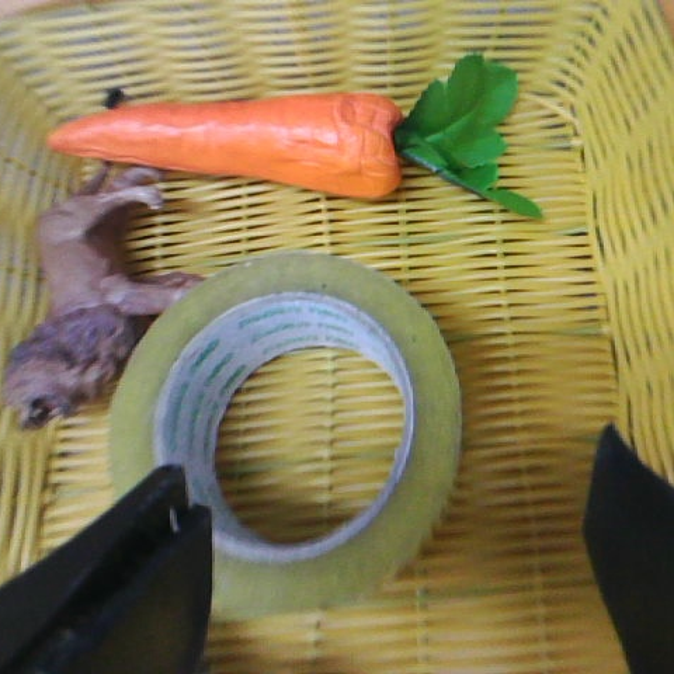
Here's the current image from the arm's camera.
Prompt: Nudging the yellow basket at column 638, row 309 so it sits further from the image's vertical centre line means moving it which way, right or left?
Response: right

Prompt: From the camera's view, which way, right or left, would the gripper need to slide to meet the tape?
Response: left

